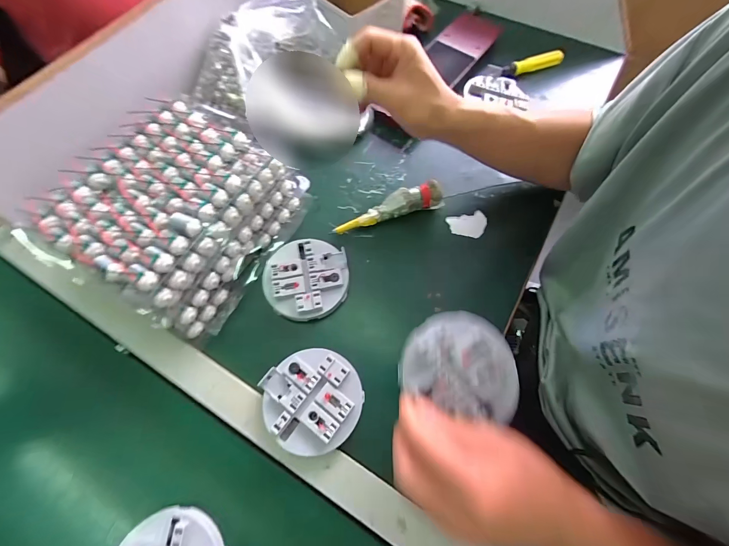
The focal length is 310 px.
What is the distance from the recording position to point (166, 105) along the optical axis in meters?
0.404

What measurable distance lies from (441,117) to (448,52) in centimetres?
28.5

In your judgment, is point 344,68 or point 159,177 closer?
point 344,68

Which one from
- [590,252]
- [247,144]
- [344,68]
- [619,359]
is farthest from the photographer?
[247,144]

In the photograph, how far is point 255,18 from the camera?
44.1 cm

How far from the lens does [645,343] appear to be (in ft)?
0.732

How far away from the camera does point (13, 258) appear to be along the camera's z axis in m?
0.394

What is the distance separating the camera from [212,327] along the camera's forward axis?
1.187 ft

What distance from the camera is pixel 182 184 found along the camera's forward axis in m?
0.342

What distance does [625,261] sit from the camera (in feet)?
0.898

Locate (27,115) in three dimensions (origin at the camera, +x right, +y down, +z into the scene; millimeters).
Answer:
(-385, -181, 353)

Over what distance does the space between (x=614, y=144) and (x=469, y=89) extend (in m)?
0.255

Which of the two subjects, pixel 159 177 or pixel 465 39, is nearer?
pixel 159 177

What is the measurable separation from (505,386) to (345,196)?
312 millimetres

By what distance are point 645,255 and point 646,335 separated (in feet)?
0.217

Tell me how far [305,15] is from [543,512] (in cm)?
64.0

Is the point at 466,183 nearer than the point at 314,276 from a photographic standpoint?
No

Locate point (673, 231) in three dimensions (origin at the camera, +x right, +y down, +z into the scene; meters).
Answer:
(0.220, -0.030, 0.219)

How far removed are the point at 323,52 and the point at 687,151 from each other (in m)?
0.494

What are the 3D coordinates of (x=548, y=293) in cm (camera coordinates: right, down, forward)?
(24.4, 2.7, 41.0)

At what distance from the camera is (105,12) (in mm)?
649

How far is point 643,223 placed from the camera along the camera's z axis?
25.8 centimetres

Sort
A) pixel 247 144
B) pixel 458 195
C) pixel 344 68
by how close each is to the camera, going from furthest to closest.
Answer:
pixel 458 195 → pixel 247 144 → pixel 344 68
